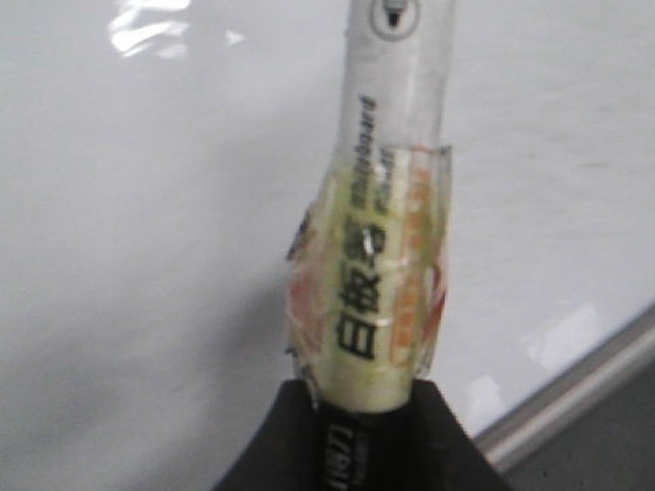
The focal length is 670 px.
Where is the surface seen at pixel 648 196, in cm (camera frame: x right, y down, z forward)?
(10.9, -1.7, 22.7)

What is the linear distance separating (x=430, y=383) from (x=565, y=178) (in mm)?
124

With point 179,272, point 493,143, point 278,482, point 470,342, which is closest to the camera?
point 278,482

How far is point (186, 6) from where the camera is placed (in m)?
0.157

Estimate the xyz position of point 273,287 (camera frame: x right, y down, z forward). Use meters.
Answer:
(-0.015, 0.012, 0.188)

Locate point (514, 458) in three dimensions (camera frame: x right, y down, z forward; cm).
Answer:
(6.5, 7.5, 23.6)

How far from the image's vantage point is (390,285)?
0.307 feet

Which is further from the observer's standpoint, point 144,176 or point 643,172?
point 643,172

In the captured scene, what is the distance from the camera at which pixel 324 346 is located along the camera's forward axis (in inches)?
3.92

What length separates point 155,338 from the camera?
0.593 ft

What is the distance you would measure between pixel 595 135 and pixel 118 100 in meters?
0.142

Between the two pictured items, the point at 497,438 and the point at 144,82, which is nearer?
the point at 144,82

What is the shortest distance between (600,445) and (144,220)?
98.8 centimetres

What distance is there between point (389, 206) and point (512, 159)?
12.4 cm

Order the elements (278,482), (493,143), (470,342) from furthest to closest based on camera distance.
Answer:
(470,342) → (493,143) → (278,482)

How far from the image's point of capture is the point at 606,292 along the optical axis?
0.234 meters

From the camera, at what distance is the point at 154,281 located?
17.6 cm

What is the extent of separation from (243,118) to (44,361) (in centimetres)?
7.8

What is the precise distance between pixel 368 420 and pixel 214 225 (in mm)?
90

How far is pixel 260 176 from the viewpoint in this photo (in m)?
0.176

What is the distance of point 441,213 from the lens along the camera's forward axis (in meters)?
0.096

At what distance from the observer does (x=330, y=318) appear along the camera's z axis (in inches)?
3.86

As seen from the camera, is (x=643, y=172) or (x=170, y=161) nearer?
(x=170, y=161)
